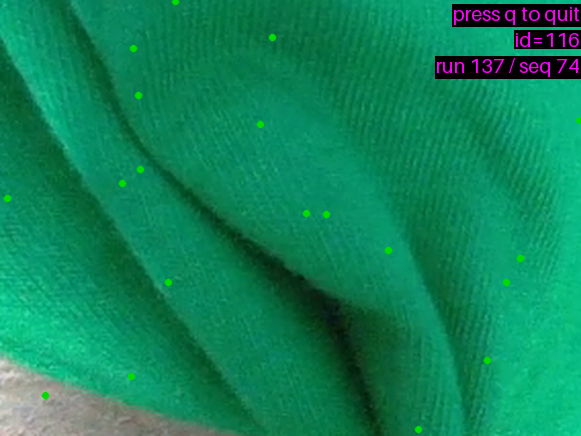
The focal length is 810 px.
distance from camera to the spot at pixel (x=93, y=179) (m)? about 0.08m
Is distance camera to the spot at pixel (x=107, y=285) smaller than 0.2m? yes
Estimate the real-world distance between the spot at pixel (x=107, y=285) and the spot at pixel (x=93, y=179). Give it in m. about 0.01m
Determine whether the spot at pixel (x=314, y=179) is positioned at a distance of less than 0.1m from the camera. yes
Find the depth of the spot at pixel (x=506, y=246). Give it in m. about 0.08m
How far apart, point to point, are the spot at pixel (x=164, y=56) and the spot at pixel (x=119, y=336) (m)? about 0.03m
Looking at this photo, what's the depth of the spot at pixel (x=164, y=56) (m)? about 0.08m
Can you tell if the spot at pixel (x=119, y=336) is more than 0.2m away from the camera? no
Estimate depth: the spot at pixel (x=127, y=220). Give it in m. about 0.08m
